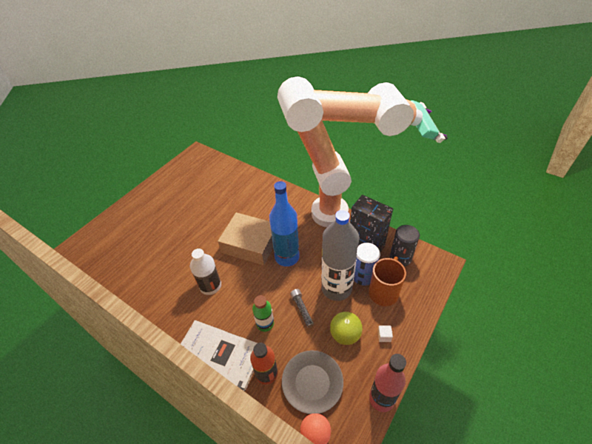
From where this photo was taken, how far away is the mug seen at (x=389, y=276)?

Roughly 1065 mm.

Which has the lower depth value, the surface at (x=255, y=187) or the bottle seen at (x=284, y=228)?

Should be the bottle seen at (x=284, y=228).

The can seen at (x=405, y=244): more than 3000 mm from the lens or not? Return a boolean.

false

